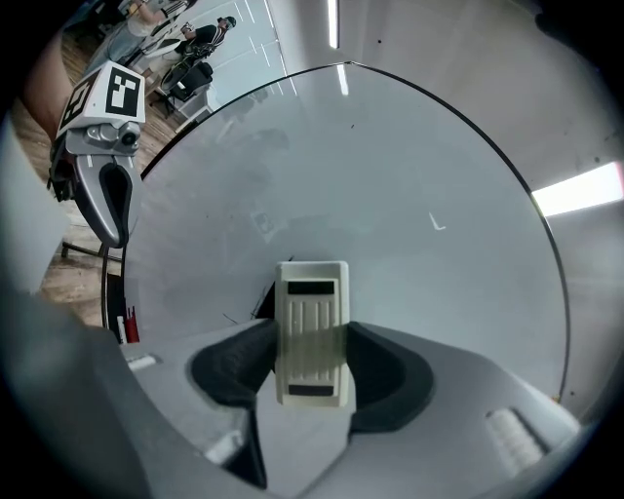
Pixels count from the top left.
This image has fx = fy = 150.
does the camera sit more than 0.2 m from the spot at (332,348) No
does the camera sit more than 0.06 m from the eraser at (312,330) Yes
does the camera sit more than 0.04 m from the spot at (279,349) Yes
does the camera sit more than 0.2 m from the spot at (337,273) No
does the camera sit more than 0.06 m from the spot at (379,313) Yes
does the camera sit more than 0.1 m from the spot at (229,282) Yes
